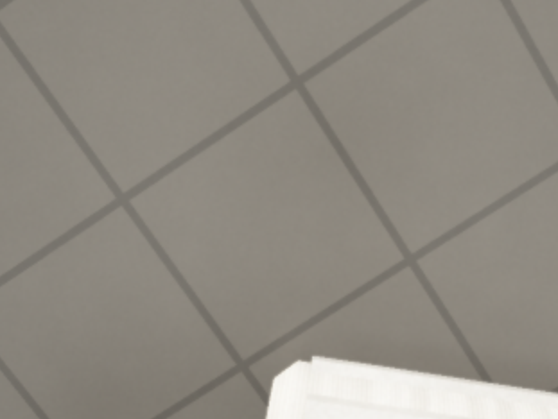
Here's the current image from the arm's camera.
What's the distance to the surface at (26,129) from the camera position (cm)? Roughly 10.6 cm.
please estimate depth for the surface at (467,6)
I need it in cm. Roughly 9.8 cm.
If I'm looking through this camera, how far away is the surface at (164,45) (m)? Roughly 0.103 m.
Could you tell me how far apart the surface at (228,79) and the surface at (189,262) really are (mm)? Roughly 28 mm.
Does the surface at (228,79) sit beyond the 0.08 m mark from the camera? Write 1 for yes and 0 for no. 1
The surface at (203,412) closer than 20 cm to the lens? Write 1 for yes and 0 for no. 1
